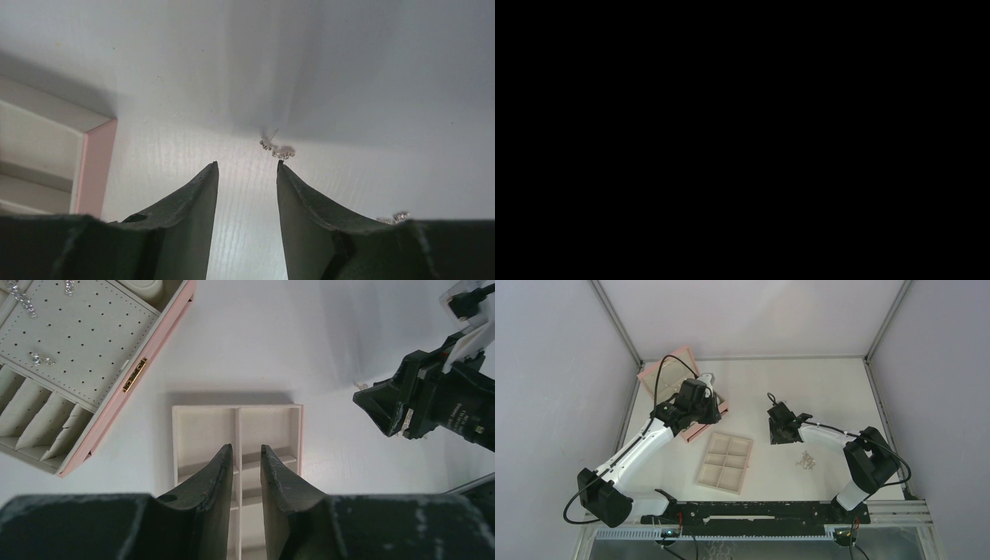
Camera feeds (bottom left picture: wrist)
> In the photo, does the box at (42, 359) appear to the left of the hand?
Yes
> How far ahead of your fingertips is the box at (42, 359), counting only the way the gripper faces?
9.6 cm
